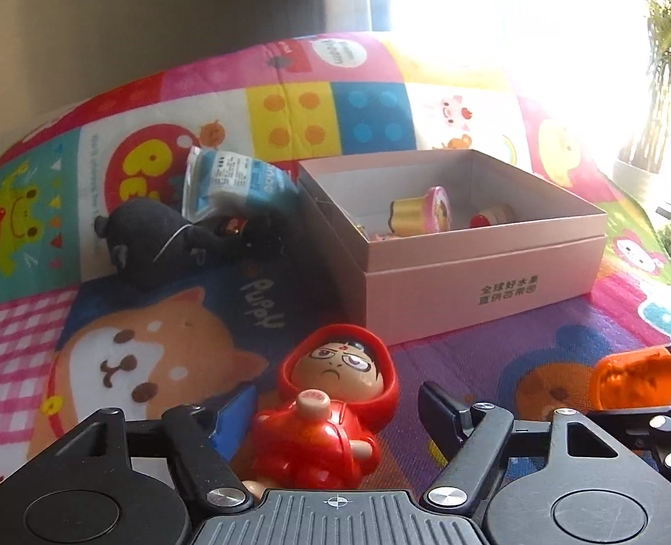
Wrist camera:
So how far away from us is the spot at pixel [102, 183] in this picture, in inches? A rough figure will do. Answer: Around 13 inches.
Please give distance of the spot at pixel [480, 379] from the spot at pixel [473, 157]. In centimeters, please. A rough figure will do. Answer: That's roughly 28 centimeters.
